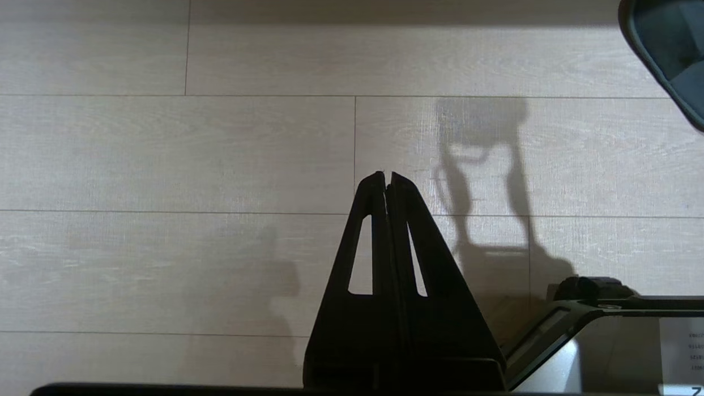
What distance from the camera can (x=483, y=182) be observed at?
59.9cm

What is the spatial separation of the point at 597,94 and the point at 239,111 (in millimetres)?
593

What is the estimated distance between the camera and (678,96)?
1.937 ft

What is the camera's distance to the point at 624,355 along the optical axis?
341 millimetres

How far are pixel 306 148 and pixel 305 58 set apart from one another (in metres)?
0.153

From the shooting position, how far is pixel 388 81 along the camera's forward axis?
61.3 centimetres

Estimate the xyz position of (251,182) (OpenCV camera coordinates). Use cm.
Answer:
(-16.6, -2.6, 60.8)

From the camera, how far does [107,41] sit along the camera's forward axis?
0.628 metres

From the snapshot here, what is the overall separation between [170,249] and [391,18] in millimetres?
531

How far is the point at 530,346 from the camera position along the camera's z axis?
1.239ft

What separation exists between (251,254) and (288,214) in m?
0.088

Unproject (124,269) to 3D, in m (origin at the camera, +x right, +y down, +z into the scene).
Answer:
(-0.377, 0.118, 0.604)

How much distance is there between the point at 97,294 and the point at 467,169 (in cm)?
64.2

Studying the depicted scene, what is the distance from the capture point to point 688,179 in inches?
23.18

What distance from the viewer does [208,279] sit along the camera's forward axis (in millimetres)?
598

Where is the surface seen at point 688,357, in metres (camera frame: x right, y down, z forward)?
(0.313, 0.148, 0.338)

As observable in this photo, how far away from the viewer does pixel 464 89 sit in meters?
0.608

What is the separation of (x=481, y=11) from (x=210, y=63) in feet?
1.520
